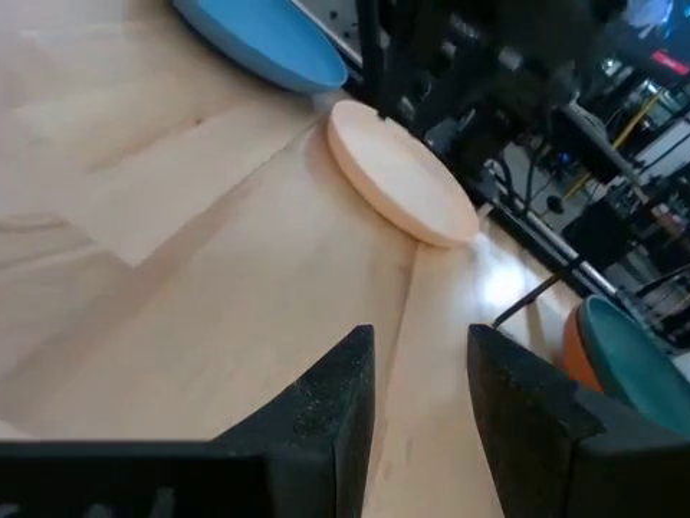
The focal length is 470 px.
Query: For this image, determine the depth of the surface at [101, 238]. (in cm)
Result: around 21.0cm
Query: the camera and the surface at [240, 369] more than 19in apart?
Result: no
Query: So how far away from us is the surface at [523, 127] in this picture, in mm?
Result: around 531mm
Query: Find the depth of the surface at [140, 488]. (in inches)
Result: around 1.5in
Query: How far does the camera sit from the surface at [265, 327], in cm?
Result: around 23.5cm
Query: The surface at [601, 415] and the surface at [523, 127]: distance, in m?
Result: around 0.531m
